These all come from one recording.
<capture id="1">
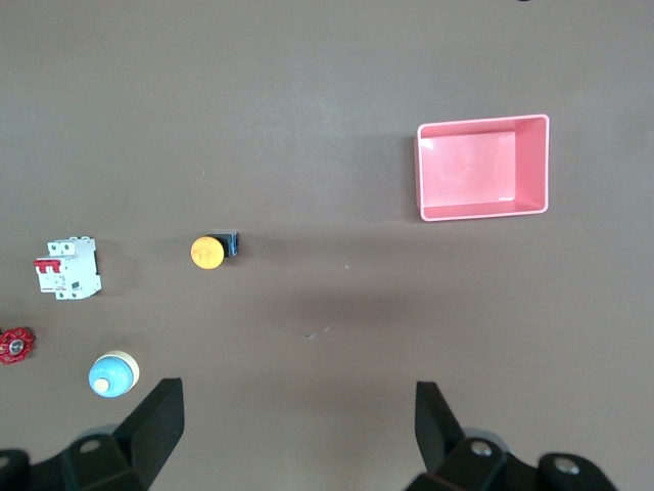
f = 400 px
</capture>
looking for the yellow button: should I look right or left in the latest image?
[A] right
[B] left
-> [B] left
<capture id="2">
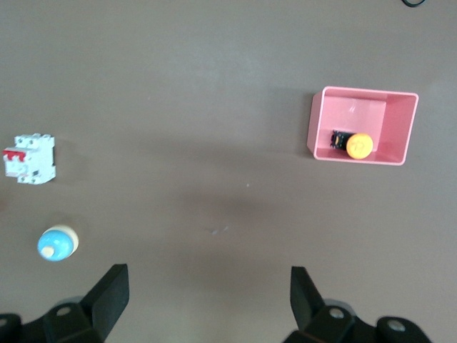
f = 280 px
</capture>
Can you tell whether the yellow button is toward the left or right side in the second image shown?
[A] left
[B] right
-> [B] right
